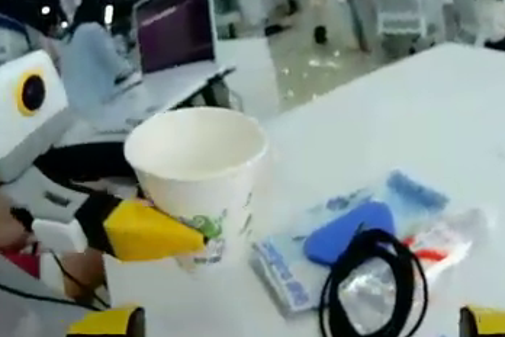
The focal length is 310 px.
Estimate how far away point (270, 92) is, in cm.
205.1
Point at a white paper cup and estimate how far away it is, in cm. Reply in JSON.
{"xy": [179, 161], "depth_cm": 15.9}
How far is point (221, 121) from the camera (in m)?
0.166
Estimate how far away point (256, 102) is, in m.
2.014
